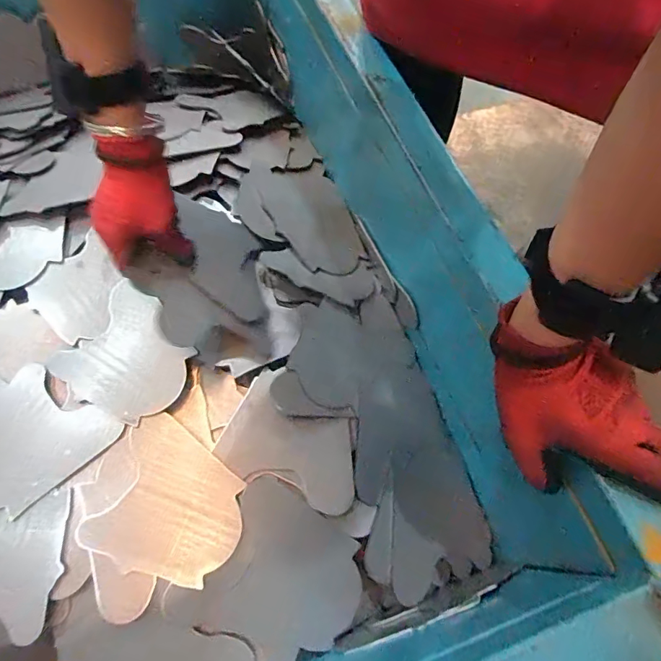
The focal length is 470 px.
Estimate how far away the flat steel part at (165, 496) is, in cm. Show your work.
Opposite edges: (196, 439), (124, 573)
Physical size ~ 14.1 cm
Size in pixels = sqrt((196 - 124)**2 + (573 - 439)**2) = 152 px
Distance from the camera = focal length * physical size / size in pixels = 470 * 14.1 / 152 = 43.6 cm
